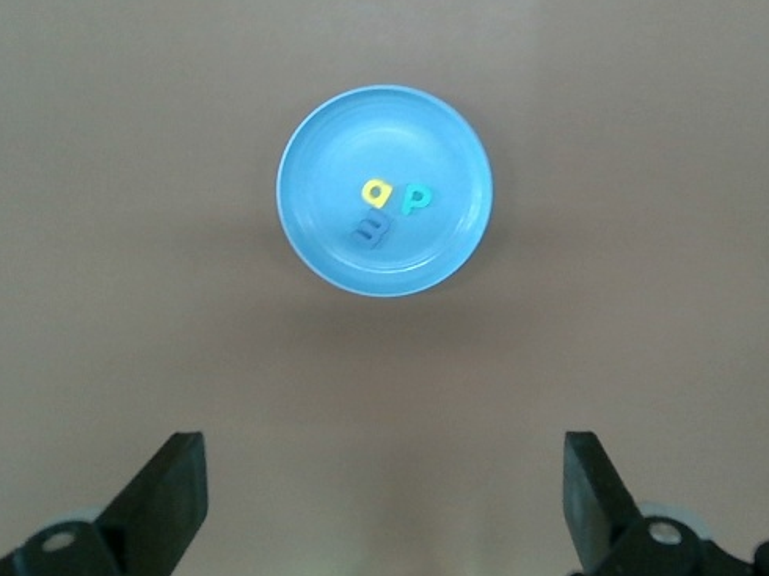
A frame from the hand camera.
Does the end effector need a leftward or rightward shift to align with the blue plate @ (x=328, y=171)?
=> Left.
